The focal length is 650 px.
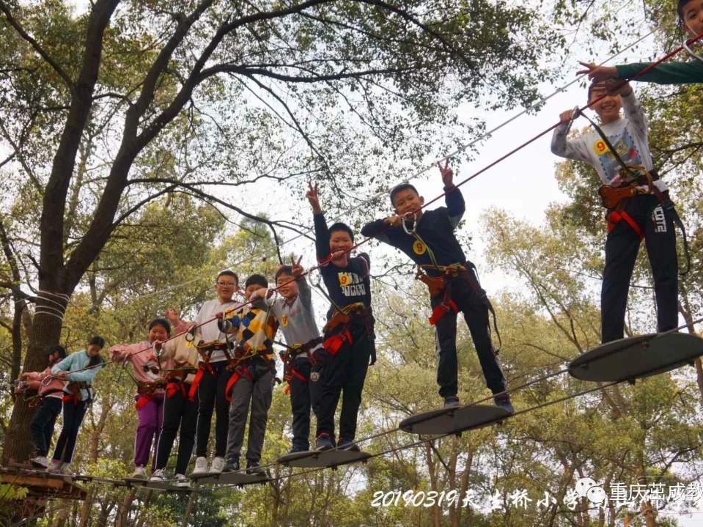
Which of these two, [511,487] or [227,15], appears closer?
[227,15]

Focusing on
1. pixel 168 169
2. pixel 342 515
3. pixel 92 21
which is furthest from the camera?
pixel 342 515

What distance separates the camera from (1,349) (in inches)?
574

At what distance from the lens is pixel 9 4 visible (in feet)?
30.7

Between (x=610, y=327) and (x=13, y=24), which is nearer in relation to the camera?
(x=610, y=327)

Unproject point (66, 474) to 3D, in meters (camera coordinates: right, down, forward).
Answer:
(-2.83, 2.09, 6.49)

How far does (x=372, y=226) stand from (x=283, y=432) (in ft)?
65.6

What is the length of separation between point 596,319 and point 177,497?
51.5 feet

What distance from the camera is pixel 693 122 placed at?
898 cm

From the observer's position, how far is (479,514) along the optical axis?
25750 mm

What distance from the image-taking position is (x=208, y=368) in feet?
18.0

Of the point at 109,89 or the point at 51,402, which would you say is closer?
the point at 51,402

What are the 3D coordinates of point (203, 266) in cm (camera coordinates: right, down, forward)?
(-338, 7, 1494)

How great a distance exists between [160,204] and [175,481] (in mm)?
11089

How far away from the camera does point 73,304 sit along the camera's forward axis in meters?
14.5

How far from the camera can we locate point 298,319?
5167 millimetres

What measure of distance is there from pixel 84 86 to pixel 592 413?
15.8m

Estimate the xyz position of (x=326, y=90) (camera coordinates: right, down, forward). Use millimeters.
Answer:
(-382, -2660, 10034)

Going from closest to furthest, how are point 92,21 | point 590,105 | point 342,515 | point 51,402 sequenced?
point 590,105 < point 51,402 < point 92,21 < point 342,515

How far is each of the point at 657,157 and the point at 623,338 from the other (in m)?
6.24

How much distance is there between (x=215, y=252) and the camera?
21.1 m

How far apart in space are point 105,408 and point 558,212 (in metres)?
14.2

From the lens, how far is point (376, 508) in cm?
2482
